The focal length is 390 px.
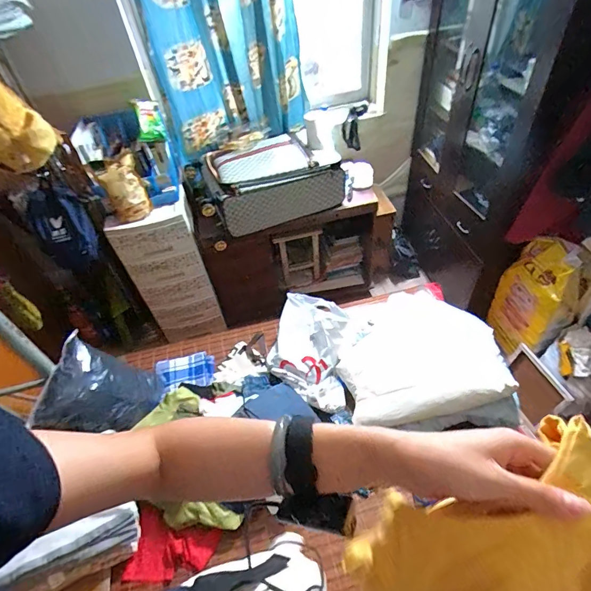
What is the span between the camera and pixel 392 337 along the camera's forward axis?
5.196 feet

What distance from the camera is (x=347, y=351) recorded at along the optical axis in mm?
1477

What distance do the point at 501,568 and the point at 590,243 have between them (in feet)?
4.626

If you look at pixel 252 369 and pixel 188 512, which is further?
pixel 252 369

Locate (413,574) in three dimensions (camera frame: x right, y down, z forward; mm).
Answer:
(100, 237, 331)

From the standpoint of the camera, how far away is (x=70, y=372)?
1330 millimetres

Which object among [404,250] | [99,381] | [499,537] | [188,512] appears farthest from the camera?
[404,250]

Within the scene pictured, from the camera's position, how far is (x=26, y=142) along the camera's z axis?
1286 mm

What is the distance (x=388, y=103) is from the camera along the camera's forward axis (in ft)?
5.566

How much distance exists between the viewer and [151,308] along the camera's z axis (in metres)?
2.001

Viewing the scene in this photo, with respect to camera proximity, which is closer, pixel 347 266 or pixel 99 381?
pixel 99 381

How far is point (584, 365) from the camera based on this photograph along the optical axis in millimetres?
1450

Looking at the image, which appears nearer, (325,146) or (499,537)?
(499,537)

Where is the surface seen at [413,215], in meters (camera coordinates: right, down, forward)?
(0.621, -0.419, 2.056)

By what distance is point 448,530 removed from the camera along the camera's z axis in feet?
1.036

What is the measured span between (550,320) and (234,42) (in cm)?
157.2

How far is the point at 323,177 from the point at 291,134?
0.243m

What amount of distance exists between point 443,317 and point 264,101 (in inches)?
43.97

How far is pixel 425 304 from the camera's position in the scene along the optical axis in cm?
160.6

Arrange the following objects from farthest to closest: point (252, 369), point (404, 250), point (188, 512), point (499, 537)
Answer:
point (404, 250) > point (252, 369) > point (188, 512) > point (499, 537)

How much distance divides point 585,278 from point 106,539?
1.803m

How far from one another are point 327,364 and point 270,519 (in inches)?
21.03

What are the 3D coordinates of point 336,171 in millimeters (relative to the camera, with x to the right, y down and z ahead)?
(165, -494, 1558)
